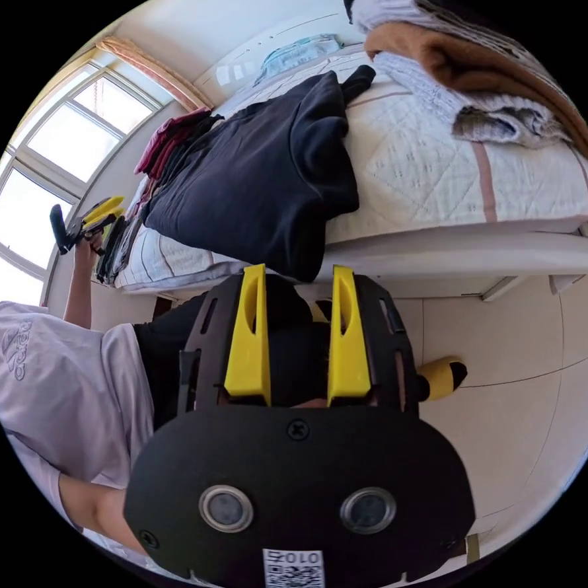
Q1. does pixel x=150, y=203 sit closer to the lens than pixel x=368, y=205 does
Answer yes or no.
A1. No.

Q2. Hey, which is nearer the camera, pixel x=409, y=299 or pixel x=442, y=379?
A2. Pixel x=442, y=379.

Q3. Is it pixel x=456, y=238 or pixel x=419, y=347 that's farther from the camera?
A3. Pixel x=419, y=347.

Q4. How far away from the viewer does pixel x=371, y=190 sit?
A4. 169mm.

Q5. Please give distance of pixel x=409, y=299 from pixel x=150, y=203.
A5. 1041mm.

